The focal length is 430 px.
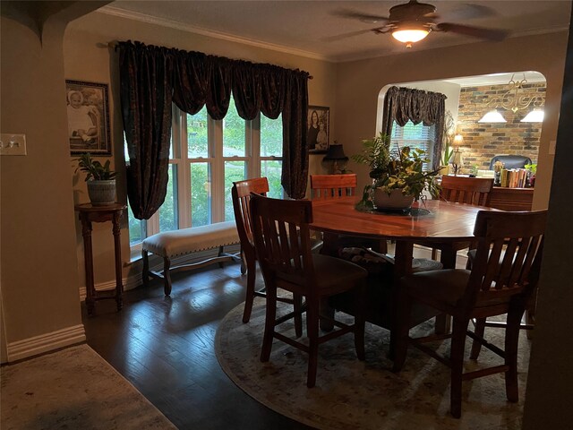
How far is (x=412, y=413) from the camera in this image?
2006mm

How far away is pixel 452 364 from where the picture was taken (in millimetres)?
2023

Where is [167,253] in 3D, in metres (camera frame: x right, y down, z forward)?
(-0.96, 0.31, 3.44)

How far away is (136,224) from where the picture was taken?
392cm

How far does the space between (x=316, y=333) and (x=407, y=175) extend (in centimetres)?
116

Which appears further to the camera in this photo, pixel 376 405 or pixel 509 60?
pixel 509 60

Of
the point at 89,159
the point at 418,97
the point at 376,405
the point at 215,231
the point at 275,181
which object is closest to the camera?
the point at 376,405

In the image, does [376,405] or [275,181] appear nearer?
[376,405]

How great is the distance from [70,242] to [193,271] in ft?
5.50

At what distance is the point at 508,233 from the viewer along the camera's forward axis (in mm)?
1817

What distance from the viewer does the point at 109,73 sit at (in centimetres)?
336

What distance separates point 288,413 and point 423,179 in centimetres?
158

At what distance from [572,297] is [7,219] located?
2551mm

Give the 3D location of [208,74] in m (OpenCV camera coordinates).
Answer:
(-0.71, -1.28, 3.88)

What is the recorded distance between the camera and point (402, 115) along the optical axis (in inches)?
238

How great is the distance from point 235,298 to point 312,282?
1.43 metres

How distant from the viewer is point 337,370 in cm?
238

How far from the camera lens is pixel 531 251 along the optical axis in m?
1.95

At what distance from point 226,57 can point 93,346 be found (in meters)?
2.80

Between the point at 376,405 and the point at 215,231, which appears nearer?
the point at 376,405

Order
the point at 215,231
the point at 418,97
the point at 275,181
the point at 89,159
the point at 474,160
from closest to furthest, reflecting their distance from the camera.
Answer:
1. the point at 89,159
2. the point at 215,231
3. the point at 275,181
4. the point at 418,97
5. the point at 474,160

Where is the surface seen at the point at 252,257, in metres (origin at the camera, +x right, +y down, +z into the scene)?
(-0.23, 0.29, 2.89)

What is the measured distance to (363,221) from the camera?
8.24 ft
